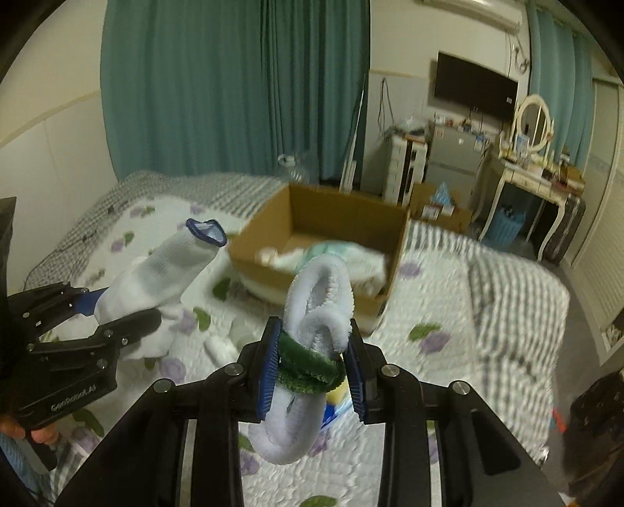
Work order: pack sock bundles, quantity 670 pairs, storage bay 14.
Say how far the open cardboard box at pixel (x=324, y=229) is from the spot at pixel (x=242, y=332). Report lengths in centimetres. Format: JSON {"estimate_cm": 24.8}
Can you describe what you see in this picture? In a bedroom, black grippers hold white socks over a bed with a floral quilt, where an open cardboard box sits, with a wall-mounted screen and a white dressing table in the background.
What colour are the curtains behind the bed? The curtains are teal.
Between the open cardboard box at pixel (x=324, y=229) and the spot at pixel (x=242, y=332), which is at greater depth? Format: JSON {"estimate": "open cardboard box"}
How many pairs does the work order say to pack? The work order says to pack 670 pairs.
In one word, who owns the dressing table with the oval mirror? Unknown
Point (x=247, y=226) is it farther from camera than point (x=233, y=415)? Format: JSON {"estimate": true}
